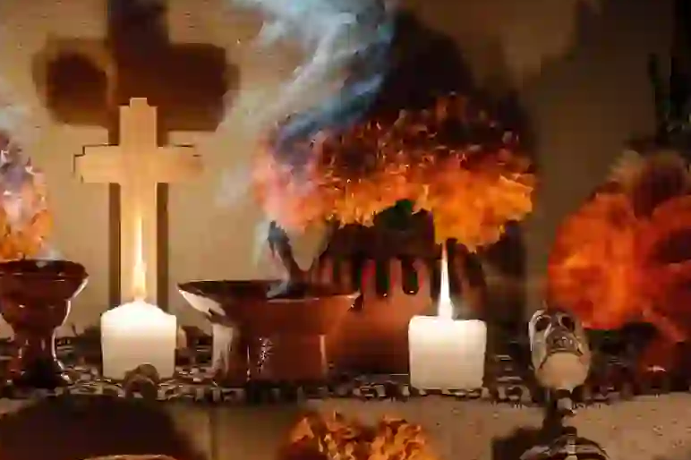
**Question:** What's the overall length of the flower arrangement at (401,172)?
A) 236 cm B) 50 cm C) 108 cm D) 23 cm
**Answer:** D

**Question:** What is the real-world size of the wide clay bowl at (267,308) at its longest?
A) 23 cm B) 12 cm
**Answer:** B

